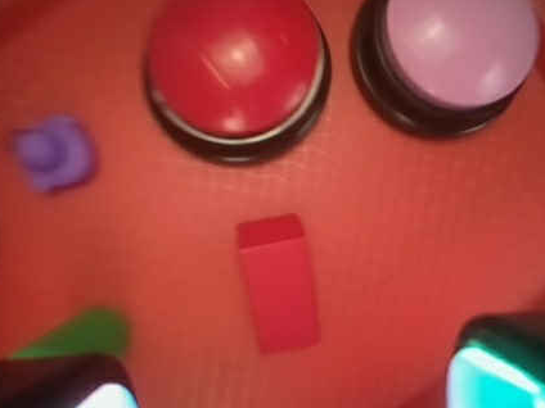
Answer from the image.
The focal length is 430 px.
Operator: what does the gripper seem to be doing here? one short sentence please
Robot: it seems to be hovering open over the red block, maybe about to pick it up.
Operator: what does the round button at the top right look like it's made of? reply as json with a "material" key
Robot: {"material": "plastic"}
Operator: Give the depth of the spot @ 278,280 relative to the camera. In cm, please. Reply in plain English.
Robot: From the viewpoint of this photo, the spot @ 278,280 is 19.2 cm away.
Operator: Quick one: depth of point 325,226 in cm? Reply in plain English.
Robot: Point 325,226 is at a depth of 21.1 cm.
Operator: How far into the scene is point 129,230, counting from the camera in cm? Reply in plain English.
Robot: Point 129,230 lies at roughly 21.2 cm from the camera.
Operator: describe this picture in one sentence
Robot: a close-up view of a red surface with a red block in the middle, two round dome buttons with black bases at the top, a small purple piece and a green object on the left, and dark gripper tips at the bottom corners.
